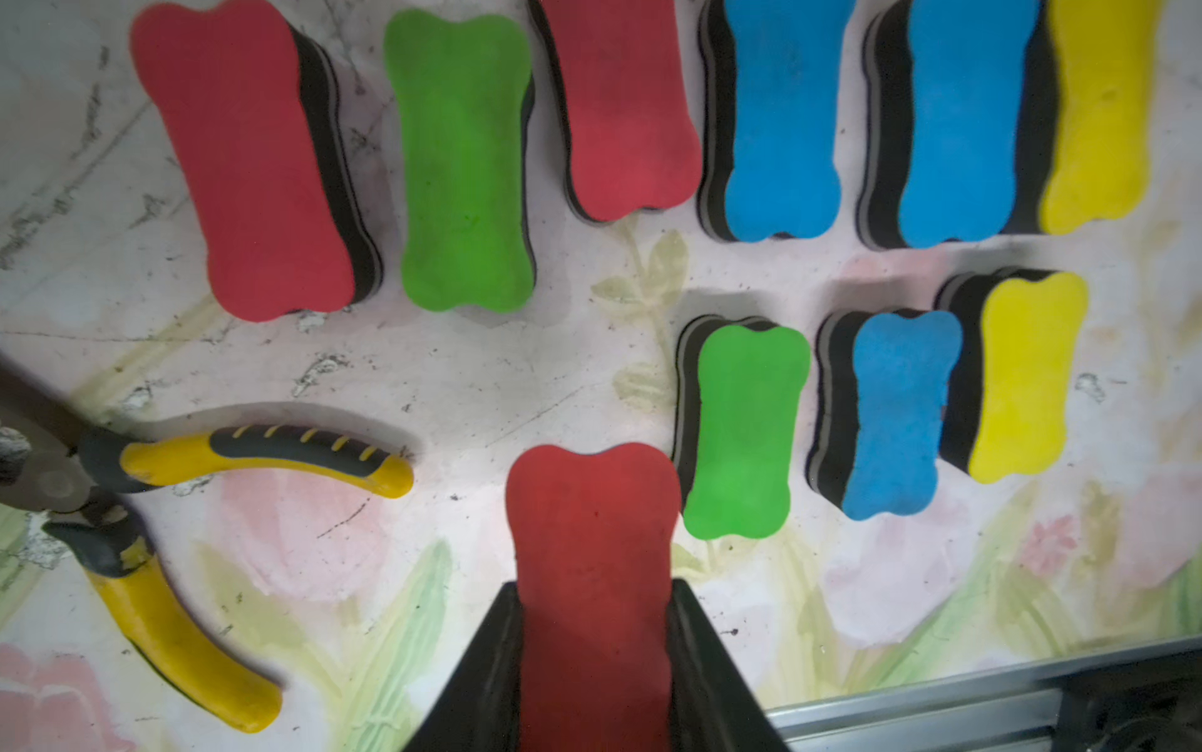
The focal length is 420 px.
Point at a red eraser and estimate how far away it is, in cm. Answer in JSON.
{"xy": [595, 507], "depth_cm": 9.1}
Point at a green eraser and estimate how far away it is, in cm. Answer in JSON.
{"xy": [461, 79], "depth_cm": 10.7}
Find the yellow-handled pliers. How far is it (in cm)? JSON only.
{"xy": [148, 615], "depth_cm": 14.2}
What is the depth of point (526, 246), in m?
0.120
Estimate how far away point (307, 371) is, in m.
0.140
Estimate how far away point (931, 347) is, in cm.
14.2
